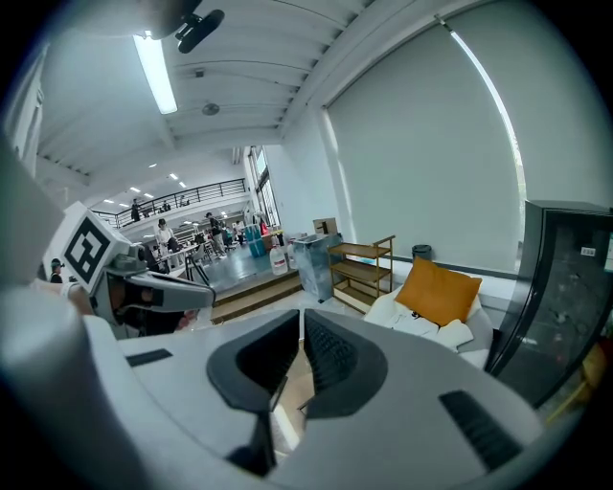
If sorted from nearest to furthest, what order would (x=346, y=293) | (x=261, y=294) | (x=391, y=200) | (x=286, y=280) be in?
(x=391, y=200)
(x=346, y=293)
(x=261, y=294)
(x=286, y=280)

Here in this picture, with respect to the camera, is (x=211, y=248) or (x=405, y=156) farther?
(x=211, y=248)

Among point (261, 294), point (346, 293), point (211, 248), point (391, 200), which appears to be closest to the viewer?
point (391, 200)

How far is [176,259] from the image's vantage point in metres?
2.39

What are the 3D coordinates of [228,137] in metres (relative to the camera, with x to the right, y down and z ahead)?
(-1.355, -1.843, 2.070)

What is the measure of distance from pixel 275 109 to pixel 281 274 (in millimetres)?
2829

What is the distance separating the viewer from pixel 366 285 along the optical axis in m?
1.62

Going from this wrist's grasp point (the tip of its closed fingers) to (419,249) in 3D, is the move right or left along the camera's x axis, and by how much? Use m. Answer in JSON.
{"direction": "right", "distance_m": 0.988}

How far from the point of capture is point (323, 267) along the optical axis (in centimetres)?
170.7

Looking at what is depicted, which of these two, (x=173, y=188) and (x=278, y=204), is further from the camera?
(x=173, y=188)

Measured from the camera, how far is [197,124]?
1573mm

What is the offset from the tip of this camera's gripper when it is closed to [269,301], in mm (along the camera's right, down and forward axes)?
(-493, 824, 1835)

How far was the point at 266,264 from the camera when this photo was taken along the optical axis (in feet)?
9.77

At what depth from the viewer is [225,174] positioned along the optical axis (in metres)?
5.75

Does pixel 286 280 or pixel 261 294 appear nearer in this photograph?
pixel 261 294

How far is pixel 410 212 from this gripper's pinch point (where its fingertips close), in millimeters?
1530

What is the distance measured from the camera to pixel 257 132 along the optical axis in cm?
228.3

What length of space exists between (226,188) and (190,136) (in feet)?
14.44

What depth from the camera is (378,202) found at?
1.47 meters

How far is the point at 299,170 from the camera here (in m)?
2.37

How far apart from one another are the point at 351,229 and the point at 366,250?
0.64 m

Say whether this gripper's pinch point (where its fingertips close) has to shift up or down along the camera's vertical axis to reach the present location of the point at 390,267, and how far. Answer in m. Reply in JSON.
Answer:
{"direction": "down", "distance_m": 0.224}

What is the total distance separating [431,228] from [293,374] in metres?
1.56

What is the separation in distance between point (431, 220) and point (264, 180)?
545.6 cm

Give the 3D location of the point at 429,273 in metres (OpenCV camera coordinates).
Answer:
(0.922, 0.241, 0.857)

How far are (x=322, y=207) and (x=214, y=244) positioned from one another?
4334mm

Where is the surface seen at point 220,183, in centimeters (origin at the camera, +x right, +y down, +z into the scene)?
(-372.4, -255.8, 565.0)
